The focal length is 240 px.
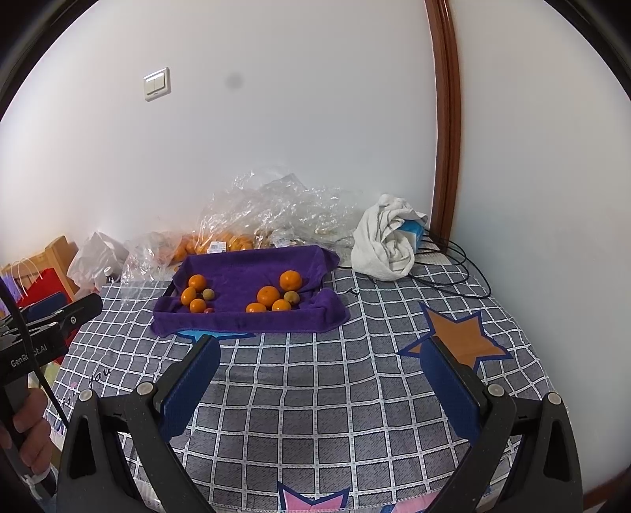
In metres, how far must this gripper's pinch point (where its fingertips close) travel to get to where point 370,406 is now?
0.20

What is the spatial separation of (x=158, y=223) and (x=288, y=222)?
0.44m

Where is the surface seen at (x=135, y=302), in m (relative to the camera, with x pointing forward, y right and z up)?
(0.450, -0.440, -0.080)

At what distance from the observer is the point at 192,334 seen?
38.3 centimetres

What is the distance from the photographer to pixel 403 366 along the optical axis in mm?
314

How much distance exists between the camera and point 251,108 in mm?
508

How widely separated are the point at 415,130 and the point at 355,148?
0.19 metres

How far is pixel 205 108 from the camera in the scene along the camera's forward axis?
1.599ft

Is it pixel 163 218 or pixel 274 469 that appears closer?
pixel 274 469

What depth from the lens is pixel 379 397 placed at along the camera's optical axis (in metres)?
0.27

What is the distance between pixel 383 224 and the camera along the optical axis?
19.32 inches

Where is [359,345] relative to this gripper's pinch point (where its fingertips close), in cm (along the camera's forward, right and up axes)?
(22.4, 5.8, -7.9)

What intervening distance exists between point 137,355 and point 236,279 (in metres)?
0.27

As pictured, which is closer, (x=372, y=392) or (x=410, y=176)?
(x=372, y=392)

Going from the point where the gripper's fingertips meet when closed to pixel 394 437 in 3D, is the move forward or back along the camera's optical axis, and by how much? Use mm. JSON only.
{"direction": "forward", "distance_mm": 98}

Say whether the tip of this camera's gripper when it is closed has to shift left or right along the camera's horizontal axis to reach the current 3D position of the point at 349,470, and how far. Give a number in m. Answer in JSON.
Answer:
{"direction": "right", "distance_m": 0.031}

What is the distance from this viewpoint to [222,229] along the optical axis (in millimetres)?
619

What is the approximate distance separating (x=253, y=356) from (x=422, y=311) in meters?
0.29

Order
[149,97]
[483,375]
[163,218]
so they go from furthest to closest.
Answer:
1. [163,218]
2. [149,97]
3. [483,375]

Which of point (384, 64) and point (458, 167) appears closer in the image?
point (384, 64)

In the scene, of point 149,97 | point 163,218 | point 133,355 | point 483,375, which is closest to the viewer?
point 483,375

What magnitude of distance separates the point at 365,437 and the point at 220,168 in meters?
0.67

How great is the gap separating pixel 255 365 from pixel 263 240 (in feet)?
1.10

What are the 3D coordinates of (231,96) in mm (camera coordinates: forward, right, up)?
(482, -230, 447)

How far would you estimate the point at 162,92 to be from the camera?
1.413ft

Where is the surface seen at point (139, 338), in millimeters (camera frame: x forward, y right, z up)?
(360, -350, -135)

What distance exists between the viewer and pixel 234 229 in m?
0.62
